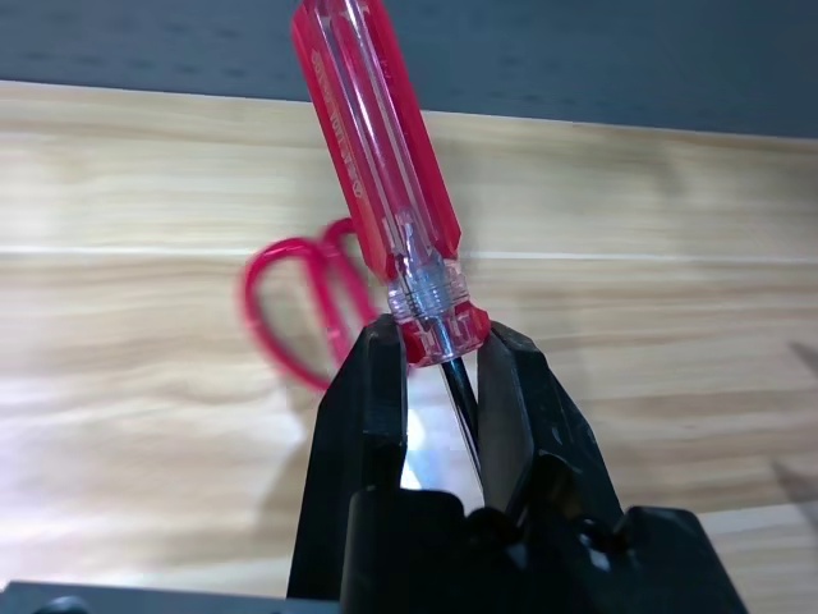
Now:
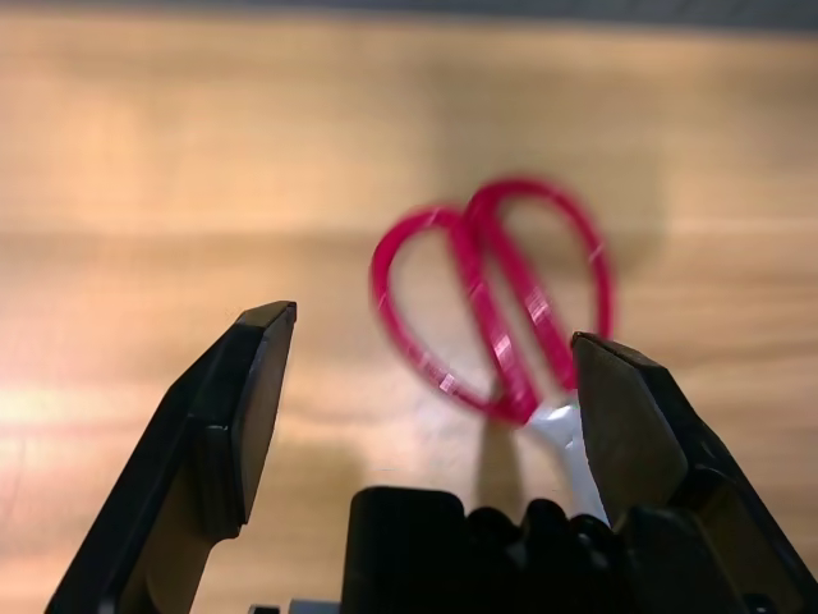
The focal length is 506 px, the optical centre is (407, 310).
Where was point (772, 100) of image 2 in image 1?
[542, 170]
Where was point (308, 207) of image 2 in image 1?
[195, 241]
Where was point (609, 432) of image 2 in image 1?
on the gripper
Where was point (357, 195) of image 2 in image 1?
[234, 232]
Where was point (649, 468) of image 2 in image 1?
on the gripper
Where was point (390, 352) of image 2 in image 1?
[255, 349]
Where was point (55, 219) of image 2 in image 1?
out of view
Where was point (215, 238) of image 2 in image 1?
[117, 264]
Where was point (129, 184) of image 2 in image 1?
[44, 221]
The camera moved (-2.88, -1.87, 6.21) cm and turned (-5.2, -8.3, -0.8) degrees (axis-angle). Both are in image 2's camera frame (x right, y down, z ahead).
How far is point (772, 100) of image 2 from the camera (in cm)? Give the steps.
Match in image 1: (542, 170)
Lens distortion: small
Without the rotation = (542, 170) rotated by (5.2, 8.3, 0.8) degrees = (632, 113)
Parallax in x = 632 − 772 = -140 px
Pixels from centre = 632 − 407 = 225 px
Depth = (focal length × move right − pixels from centre × move ahead) ÷ parallax = (506 × (-2.88) − 225 × 6.21) ÷ (-140) = (-1457.28 − 1397.25) ÷ (-140) = -2854.53 ÷ (-140) = 20.4 cm
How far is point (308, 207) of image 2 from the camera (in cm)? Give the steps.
Match in image 1: (195, 241)
Lens distortion: small
Without the rotation = (195, 241) rotated by (5.2, 8.3, 0.8) degrees = (275, 196)
Parallax in x = 275 − 308 = -33 px
Pixels from centre = 275 − 407 = -132 px
Depth = (focal length × move right − pixels from centre × move ahead) ÷ parallax = (506 × (-2.88) − (-132) × 6.21) ÷ (-33) = (-1457.28 − (-819.72)) ÷ (-33) = -637.56 ÷ (-33) = 19.3 cm
